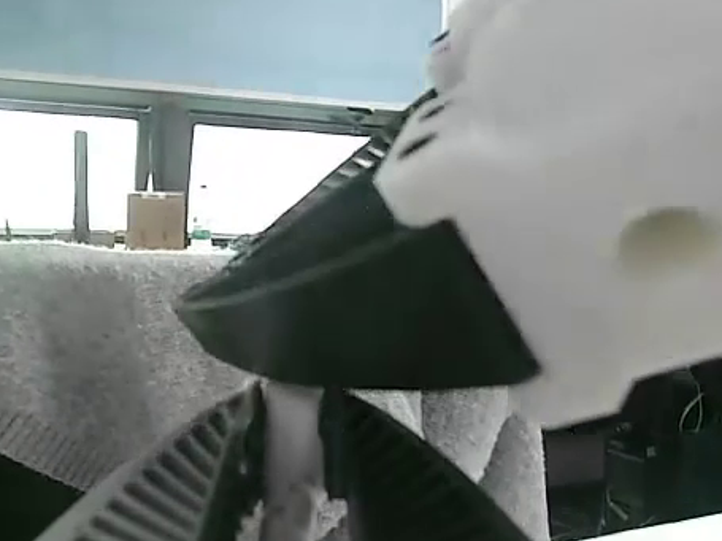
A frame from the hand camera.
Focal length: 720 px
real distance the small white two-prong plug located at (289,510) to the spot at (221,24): 1416 millimeters
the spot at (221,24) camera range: 1405 millimeters
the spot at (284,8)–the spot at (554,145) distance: 1461 millimeters
